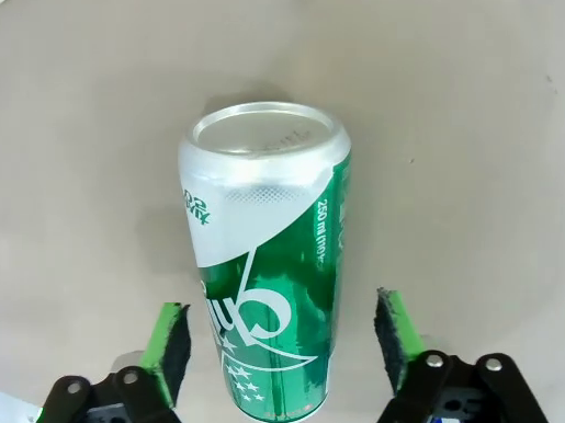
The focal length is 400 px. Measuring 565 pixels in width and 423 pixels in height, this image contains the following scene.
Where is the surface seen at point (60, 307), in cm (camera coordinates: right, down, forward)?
(-13.3, 5.8, 20.6)

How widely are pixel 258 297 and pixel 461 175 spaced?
0.10 m

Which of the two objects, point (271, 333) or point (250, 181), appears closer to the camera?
point (250, 181)

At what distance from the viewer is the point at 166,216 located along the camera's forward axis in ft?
0.55

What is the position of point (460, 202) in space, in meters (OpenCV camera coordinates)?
(0.077, -0.004, 0.159)

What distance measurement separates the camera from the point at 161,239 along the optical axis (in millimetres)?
175

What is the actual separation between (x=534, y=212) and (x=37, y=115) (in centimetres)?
22.8

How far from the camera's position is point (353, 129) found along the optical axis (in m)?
0.14

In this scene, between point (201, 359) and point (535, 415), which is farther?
point (201, 359)

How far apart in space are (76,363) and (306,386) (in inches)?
7.15

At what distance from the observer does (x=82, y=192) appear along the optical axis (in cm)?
16.2

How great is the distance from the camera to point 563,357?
22.5 centimetres

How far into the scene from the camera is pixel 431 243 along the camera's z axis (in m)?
0.17

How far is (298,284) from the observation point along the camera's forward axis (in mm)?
118

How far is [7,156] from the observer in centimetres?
15.3

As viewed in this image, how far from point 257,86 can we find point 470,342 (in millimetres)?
189

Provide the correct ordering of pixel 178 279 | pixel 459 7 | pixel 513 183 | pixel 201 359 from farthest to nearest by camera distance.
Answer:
1. pixel 201 359
2. pixel 178 279
3. pixel 513 183
4. pixel 459 7

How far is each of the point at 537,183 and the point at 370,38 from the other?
0.10 meters

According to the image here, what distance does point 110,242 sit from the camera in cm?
17.7

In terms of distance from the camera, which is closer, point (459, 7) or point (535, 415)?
point (535, 415)

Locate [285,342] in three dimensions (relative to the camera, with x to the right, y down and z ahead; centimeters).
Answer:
(0.1, 4.5, 13.0)

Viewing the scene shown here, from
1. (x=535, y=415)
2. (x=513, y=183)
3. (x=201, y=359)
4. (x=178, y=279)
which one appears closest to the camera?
(x=535, y=415)

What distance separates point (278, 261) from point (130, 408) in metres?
0.06
